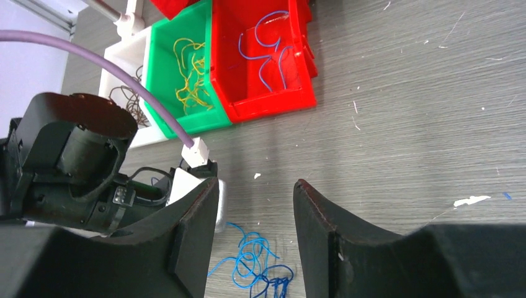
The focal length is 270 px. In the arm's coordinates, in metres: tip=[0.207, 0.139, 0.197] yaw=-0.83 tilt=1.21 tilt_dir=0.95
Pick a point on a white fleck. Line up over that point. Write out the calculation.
White fleck: pixel (474, 198)
Spot straight below the gripper: (336, 208)
Error right in the picture ≈ 0.131 m
Error up in the picture ≈ 0.004 m
Picture right, in the arm's axes = (cos(yaw), sin(yaw)) = (cos(-0.83), sin(-0.83)) = (0.675, -0.738)
Picture up, in the arm's axes = (-sin(yaw), cos(yaw)) = (0.738, 0.675)
Move = error right × picture right + error up × picture up = 0.131 × (0.675, -0.738) + 0.004 × (0.738, 0.675) = (0.091, -0.094) m
New position = tip + move = (0.207, 0.139) + (0.091, -0.094) = (0.298, 0.045) m
Length of the move = √(0.091² + (-0.094)²) = 0.131 m
Lined up to begin with (within 0.02 m)? 0.131 ≥ 0.02, so no
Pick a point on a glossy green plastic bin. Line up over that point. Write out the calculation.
Glossy green plastic bin: pixel (190, 25)
Spot straight below the gripper: (336, 208)
Error right in the picture ≈ -0.186 m
Error up in the picture ≈ 0.284 m
Picture right, in the arm's axes = (cos(yaw), sin(yaw)) = (cos(-0.83), sin(-0.83)) = (0.675, -0.738)
Picture up, in the arm's axes = (-sin(yaw), cos(yaw)) = (0.738, 0.675)
Move = error right × picture right + error up × picture up = -0.186 × (0.675, -0.738) + 0.284 × (0.738, 0.675) = (0.084, 0.329) m
New position = tip + move = (0.207, 0.139) + (0.084, 0.329) = (0.291, 0.468) m
Length of the move = √(0.084² + 0.329²) = 0.340 m
Lined up to begin with (within 0.02 m)? 0.340 ≥ 0.02, so no
